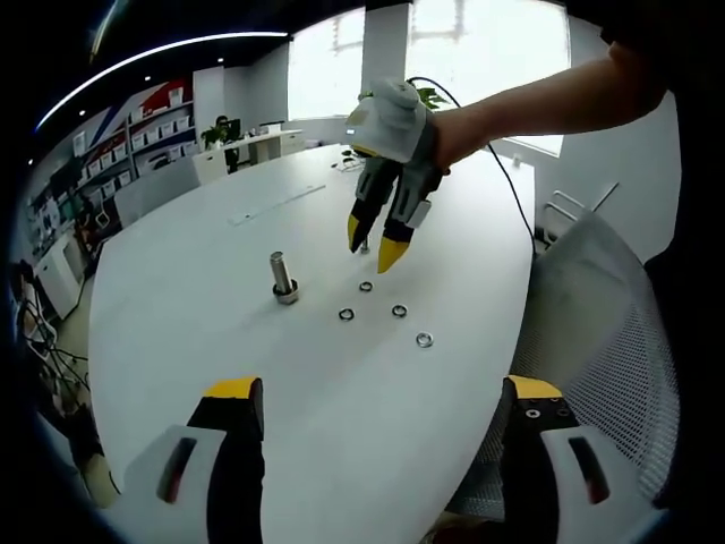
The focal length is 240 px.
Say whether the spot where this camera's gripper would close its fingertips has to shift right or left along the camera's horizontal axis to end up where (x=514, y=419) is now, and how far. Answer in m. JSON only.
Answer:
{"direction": "right", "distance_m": 0.051}

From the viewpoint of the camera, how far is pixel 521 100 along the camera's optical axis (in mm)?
167

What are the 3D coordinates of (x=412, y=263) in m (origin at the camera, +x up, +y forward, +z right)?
(0.022, 0.368, 0.058)

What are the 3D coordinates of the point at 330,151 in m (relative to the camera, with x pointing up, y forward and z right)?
(0.688, 1.163, -0.245)

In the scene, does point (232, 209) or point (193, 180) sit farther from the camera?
point (193, 180)

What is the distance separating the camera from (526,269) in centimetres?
36.6

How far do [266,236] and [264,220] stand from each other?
0.264ft

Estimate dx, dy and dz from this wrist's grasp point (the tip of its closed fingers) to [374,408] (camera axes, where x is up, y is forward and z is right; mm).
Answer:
(-59, 78, -4)

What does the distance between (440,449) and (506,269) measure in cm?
31.0

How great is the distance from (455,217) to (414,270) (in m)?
0.242

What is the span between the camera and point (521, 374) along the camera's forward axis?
21.4 cm

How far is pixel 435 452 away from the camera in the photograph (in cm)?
15.9

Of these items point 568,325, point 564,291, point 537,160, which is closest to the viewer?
point 568,325

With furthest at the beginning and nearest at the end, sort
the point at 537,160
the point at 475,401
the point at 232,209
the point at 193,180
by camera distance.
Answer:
the point at 537,160 → the point at 193,180 → the point at 232,209 → the point at 475,401

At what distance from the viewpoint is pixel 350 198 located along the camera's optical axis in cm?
57.9

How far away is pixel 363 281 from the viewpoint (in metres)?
0.331

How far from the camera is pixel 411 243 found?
41.5 cm

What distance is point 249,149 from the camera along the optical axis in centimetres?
238.9

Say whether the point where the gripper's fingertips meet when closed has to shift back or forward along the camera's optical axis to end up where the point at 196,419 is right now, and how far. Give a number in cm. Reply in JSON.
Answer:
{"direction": "back", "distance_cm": 5.6}

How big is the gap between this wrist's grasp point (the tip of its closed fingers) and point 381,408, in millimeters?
98

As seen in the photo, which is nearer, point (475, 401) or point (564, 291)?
point (475, 401)

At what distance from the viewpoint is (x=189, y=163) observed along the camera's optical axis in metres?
0.744

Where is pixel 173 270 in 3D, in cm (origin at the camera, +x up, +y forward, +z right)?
(1.4, 34.0, -38.6)

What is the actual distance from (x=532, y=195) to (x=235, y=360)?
1.029m

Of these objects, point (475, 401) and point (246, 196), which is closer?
point (475, 401)

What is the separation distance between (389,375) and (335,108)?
3.454 metres

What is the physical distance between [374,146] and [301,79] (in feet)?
12.814
